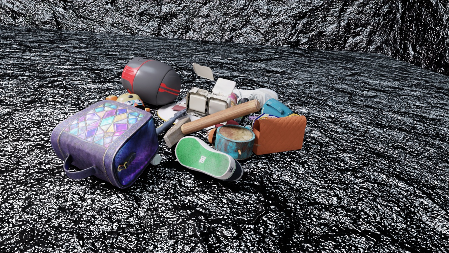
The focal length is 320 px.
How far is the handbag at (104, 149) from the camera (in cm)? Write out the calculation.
Edges: (50, 142), (158, 142)
Physical size parallel to the image plane ≈ 26.7 cm
Size in the image = 158 - 50 = 108 px
Depth = focal length × physical size / size in the image = 320 × 26.7 / 108 = 79.1 cm
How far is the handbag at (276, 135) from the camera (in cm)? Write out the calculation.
Edges: (252, 130), (306, 125)
Physical size parallel to the image plane ≈ 17.0 cm
Size in the image = √((306 - 252)² + (130 - 125)²) = 54 px
Depth = focal length × physical size / size in the image = 320 × 17.0 / 54 = 100.7 cm
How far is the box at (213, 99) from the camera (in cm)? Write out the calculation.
Edges: (198, 64), (199, 116)
Physical size parallel to the image plane ≈ 16.8 cm
Size in the image = √((199 - 198)² + (116 - 64)²) = 52 px
Depth = focal length × physical size / size in the image = 320 × 16.8 / 52 = 103.4 cm
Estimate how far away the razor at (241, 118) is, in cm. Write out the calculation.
Edges: (246, 97), (239, 123)
Physical size parallel to the image plane ≈ 10.4 cm
Size in the image = √((246 - 239)² + (123 - 97)²) = 27 px
Depth = focal length × physical size / size in the image = 320 × 10.4 / 27 = 123.3 cm
